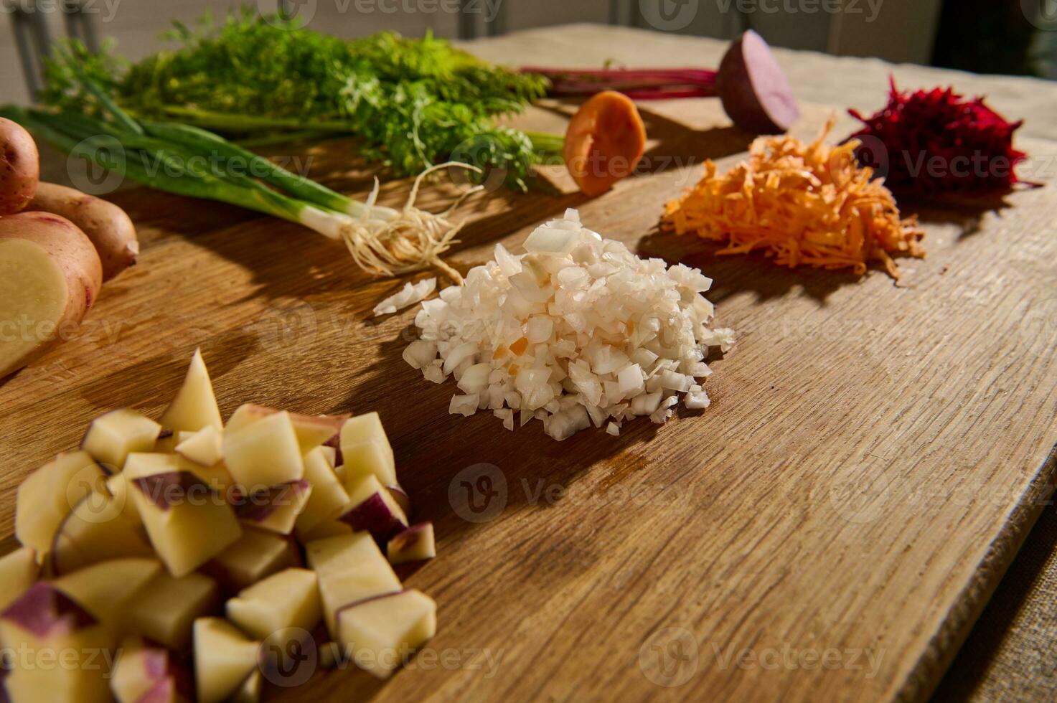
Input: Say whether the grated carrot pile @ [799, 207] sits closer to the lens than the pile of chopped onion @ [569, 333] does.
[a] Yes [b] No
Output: b
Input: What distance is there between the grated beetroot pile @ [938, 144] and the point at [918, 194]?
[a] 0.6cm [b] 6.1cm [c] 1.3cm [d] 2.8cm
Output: d
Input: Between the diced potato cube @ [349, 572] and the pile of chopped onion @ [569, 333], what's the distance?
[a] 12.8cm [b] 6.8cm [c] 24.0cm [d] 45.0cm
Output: a
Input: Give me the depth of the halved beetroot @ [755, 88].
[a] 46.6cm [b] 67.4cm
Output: b
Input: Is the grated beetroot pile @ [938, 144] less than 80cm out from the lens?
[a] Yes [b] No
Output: a
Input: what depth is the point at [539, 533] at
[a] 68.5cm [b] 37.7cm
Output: b
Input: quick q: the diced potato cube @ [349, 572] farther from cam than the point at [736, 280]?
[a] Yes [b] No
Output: b
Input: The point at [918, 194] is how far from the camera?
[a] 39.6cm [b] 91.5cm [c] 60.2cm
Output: c
